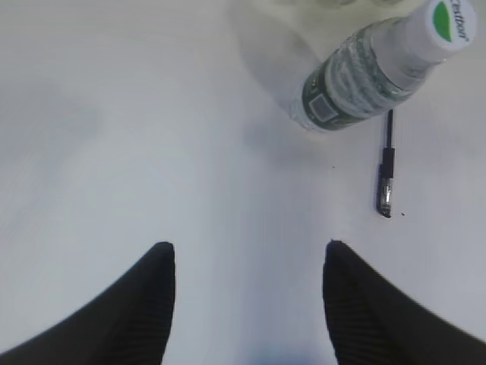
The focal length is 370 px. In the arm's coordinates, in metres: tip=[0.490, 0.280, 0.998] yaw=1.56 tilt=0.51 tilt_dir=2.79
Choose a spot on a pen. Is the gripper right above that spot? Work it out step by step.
Pen: pixel (386, 166)
Where the gripper would land: (201, 233)
Error right in the picture ≈ 0.179 m
Error up in the picture ≈ 0.065 m
Picture right, in the arm's axes = (cos(yaw), sin(yaw)) = (cos(1.56), sin(1.56)) = (0.011, 1.000)
Picture up, in the arm's axes = (-sin(yaw), cos(yaw)) = (-1.000, 0.011)
Move = error right × picture right + error up × picture up = 0.179 × (0.011, 1.000) + 0.065 × (-1.000, 0.011) = (-0.063, 0.180) m
Goal = tip + move = (0.490, 0.280) + (-0.063, 0.180) = (0.427, 0.460) m
Length of the move = √((-0.063)² + 0.180²) = 0.191 m
Lined up (within 0.02 m)? 0.191 ≥ 0.02, so no
